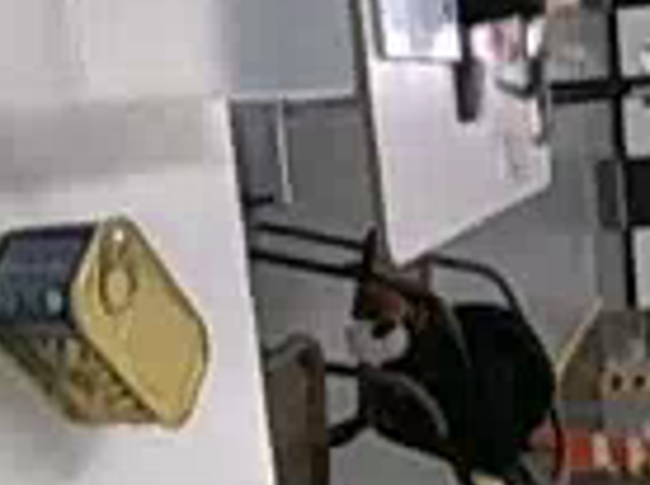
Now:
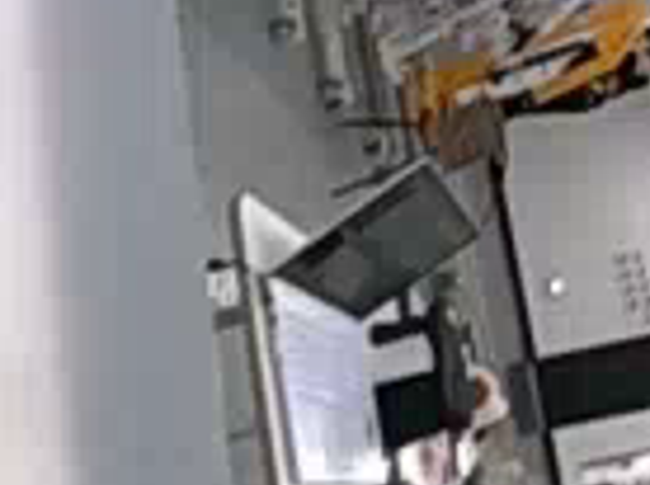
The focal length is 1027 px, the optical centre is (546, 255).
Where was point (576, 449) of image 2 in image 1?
[639, 31]
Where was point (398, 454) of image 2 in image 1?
[471, 32]
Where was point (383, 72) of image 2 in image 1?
out of view
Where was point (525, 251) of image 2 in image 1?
out of view
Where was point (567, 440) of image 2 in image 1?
[631, 21]
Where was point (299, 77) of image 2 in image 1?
out of view
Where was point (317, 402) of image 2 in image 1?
out of view
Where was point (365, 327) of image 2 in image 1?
out of view
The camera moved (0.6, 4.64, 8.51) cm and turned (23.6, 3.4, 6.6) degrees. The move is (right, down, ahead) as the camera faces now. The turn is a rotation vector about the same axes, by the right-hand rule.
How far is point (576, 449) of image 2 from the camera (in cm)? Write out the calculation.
In image 1: (639, 31)
Lens distortion: small
Without the rotation = (639, 31) rotated by (-23.6, -3.4, -6.6) degrees = (575, 454)
Shift in y = 454 − 449 = 5 px, too small to triangulate
Depth by eye ≈ 635.3 cm
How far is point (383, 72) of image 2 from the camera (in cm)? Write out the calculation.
In image 1: out of view, so can't triangulate
Depth by eye ≈ 557.5 cm
